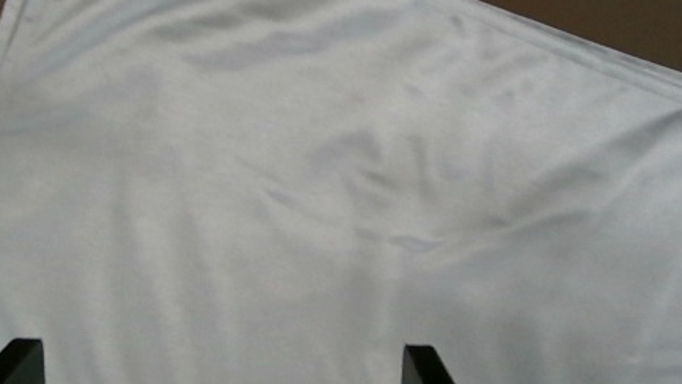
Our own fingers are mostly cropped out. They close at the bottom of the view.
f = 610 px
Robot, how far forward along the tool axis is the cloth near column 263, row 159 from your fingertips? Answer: 0.219 m
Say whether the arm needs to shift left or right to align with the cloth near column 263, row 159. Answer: Right
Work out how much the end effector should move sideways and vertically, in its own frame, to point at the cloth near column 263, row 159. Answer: Right by 0.010 m; up by 0.032 m
